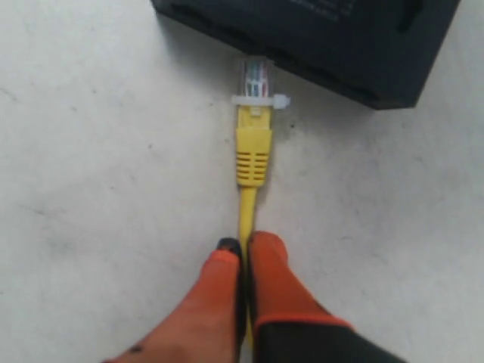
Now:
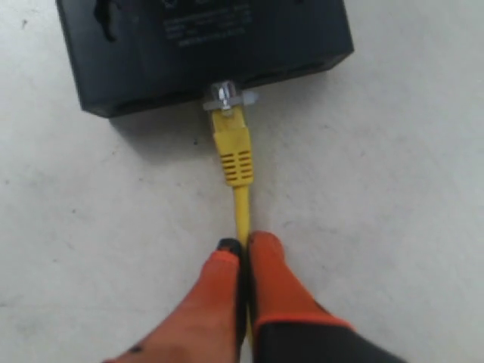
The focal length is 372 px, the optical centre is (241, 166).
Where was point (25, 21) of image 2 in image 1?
out of view
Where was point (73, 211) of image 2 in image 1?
[149, 145]
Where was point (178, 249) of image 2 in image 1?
[235, 221]
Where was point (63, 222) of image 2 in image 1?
[135, 152]
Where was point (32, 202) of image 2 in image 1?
[111, 120]
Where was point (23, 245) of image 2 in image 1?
[86, 160]
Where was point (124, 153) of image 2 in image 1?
[220, 107]
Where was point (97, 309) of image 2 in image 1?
[135, 251]
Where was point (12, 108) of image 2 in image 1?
[127, 17]
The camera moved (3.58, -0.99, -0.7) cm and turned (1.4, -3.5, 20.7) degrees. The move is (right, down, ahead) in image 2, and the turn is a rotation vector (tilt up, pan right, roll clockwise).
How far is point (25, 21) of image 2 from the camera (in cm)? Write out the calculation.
Same point in image 1: out of view, so can't triangulate
Depth ≈ 12.8 cm
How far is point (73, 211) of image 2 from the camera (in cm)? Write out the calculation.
Same point in image 1: (149, 145)
Lens distortion: small
Corrected for the turn = (149, 145) rotated by (-1.4, 3.5, -20.7) degrees = (172, 184)
Shift in x = 172 − 73 = 99 px
Pixels from centre = 172 − 241 = -69 px
Depth = (focal length × move right − pixels from centre × move ahead) / shift = (372 × 3.58 − (-69) × (-0.7)) / 99 = (1331.76 − 48.3) / 99 = 1283.46 / 99 = 13.0 cm
